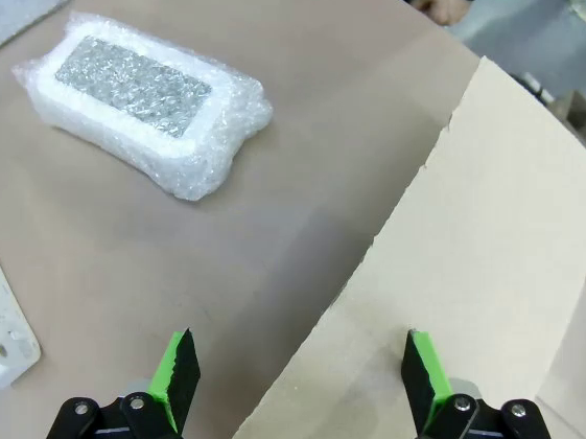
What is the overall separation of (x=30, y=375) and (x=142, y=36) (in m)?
0.26

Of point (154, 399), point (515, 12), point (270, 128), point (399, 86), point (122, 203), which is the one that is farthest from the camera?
point (515, 12)

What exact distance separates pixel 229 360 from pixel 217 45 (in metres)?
0.24

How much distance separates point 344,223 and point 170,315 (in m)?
0.14

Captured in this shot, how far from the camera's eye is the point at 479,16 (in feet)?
4.86

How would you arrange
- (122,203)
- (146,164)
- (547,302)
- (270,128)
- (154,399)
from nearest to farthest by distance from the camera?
1. (154,399)
2. (547,302)
3. (146,164)
4. (122,203)
5. (270,128)

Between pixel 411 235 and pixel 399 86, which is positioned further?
pixel 399 86

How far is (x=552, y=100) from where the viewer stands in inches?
56.32

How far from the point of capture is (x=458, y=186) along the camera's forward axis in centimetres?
16.8

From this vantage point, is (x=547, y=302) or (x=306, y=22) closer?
(x=547, y=302)

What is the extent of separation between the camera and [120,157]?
9.32 inches

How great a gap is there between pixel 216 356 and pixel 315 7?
0.30m

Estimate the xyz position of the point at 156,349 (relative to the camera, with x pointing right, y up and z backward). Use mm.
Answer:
(-91, -87, -232)

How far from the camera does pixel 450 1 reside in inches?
18.19

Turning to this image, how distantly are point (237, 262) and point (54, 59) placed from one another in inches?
7.69

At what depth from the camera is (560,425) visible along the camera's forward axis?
256 millimetres

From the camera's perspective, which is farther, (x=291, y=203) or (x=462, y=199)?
(x=291, y=203)

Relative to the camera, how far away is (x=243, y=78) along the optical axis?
8.92 inches

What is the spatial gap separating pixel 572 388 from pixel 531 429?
302 mm

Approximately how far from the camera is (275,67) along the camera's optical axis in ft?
0.93

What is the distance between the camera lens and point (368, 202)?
272 mm

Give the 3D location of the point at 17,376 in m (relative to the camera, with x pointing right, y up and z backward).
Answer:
(-0.187, -0.106, -0.192)

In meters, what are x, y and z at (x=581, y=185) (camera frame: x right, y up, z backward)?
(0.170, 0.022, -0.177)
